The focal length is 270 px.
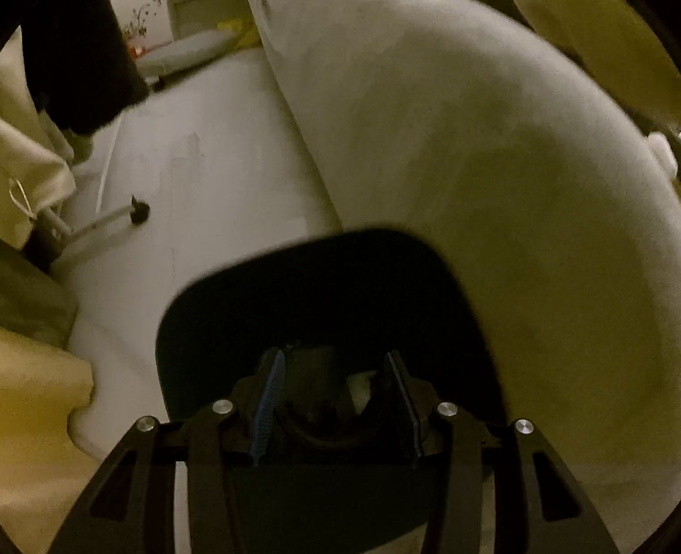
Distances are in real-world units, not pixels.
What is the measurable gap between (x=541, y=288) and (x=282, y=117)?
695 mm

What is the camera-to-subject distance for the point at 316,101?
364mm

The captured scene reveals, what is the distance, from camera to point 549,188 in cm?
10.7

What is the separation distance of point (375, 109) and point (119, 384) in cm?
57.6

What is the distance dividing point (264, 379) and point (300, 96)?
1.676ft

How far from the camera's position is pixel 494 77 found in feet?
0.387

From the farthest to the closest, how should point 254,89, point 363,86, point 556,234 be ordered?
1. point 254,89
2. point 363,86
3. point 556,234

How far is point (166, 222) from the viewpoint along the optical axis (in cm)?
46.8

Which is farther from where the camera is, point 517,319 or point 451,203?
point 451,203

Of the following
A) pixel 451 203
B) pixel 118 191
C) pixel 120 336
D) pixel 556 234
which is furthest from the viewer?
pixel 118 191

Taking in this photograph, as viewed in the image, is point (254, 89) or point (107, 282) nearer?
point (107, 282)

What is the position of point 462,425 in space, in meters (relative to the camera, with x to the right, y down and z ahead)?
(0.037, 0.044, 0.068)

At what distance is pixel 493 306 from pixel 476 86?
0.481ft

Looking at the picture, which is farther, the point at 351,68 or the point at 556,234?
the point at 351,68

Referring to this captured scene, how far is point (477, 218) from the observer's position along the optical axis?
6.16 inches

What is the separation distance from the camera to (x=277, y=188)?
524 mm

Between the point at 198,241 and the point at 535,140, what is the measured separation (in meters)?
0.515

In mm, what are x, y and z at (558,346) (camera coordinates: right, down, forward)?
(123, 37, 113)

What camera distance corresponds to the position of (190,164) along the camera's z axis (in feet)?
1.733

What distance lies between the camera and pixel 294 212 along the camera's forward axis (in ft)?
1.666

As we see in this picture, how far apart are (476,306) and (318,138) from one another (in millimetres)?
353

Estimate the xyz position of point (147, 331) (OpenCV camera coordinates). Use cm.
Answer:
(-34.1, 9.4, 38.9)

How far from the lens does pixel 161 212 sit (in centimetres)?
47.5
